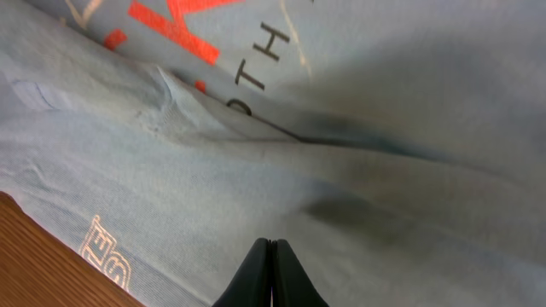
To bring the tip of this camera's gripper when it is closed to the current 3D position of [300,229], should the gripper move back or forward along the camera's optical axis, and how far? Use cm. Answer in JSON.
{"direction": "forward", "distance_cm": 2.5}

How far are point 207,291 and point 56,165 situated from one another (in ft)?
0.36

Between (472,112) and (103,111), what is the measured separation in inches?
6.32

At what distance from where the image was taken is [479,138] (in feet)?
0.33

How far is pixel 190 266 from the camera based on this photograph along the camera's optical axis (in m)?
0.13

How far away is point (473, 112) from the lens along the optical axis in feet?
0.32

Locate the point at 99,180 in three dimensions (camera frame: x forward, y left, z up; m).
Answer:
(0.146, 0.091, -0.015)

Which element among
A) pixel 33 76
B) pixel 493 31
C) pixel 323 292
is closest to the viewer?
pixel 493 31

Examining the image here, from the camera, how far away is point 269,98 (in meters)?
0.12

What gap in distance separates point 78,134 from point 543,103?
7.97 inches

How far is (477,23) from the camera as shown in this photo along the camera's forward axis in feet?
0.31

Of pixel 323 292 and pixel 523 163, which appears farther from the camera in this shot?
pixel 323 292

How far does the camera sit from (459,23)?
0.319 ft

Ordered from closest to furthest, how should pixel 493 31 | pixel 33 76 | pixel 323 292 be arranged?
pixel 493 31 → pixel 323 292 → pixel 33 76

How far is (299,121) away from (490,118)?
0.07 meters

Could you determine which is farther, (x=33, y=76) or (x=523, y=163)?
(x=33, y=76)

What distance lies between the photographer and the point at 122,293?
15.4 centimetres

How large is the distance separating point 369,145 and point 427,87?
0.03 metres

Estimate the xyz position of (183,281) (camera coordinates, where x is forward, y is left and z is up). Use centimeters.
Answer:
(13.5, 4.2, -6.4)

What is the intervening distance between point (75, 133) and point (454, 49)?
0.591ft

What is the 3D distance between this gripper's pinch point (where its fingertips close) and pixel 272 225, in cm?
2.8

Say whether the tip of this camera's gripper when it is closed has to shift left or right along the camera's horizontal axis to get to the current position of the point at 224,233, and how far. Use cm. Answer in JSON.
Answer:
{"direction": "left", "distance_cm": 2.1}

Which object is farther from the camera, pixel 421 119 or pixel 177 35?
pixel 177 35

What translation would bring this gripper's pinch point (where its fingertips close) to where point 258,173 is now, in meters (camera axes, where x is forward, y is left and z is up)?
(0.027, 0.005, 0.026)

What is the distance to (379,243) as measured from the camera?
0.365 ft

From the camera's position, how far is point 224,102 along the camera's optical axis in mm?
126

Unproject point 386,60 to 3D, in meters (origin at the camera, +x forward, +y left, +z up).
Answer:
(0.105, -0.044, 0.035)
